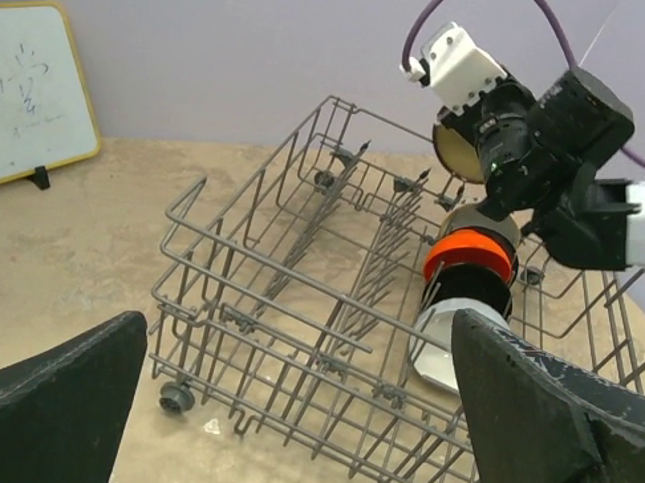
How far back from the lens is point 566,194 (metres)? 0.406
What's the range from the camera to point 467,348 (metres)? 0.132
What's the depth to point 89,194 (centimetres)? 72.0
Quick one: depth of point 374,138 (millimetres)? 1023
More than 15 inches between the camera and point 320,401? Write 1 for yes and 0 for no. 1
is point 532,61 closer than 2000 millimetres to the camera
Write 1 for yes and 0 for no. 1
